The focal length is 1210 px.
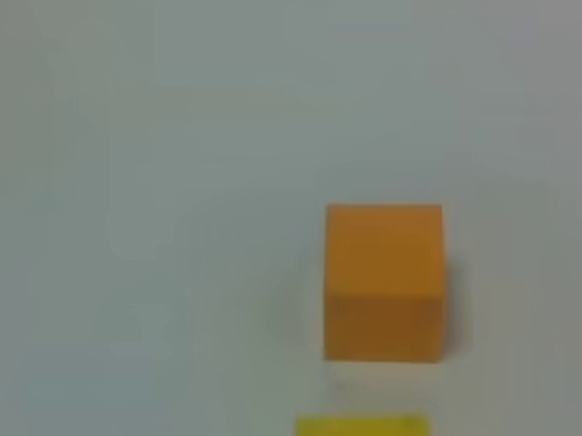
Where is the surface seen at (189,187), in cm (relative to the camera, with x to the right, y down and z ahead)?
(-4.1, -1.3, 49.7)

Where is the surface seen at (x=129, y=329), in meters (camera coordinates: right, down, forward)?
(-0.060, 0.041, 0.449)

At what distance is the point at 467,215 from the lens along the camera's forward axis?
1.594ft

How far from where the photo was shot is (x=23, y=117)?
0.527 m

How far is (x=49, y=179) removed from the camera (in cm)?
50.2

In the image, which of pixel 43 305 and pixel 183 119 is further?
pixel 183 119

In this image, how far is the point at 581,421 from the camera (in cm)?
42.2

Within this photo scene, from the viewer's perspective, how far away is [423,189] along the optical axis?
0.495m

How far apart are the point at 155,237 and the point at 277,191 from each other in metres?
0.054

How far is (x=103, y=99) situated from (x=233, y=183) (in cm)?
7.8

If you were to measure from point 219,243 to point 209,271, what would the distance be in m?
0.015

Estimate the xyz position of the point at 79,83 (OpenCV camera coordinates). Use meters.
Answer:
(-0.094, -0.060, 0.541)

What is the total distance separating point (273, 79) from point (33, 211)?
0.123m

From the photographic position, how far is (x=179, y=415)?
0.423 metres

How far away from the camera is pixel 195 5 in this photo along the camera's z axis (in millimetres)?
576

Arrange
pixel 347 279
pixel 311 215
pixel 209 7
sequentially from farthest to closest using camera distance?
pixel 209 7, pixel 311 215, pixel 347 279

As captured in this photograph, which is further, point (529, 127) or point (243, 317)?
point (529, 127)

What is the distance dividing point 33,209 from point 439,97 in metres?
0.178

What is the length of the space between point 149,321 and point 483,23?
216 mm

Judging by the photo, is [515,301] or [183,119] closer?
[515,301]

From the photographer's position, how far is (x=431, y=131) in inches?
20.39

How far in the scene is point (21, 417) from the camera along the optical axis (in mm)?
422

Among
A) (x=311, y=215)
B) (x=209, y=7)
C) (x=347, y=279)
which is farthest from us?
(x=209, y=7)
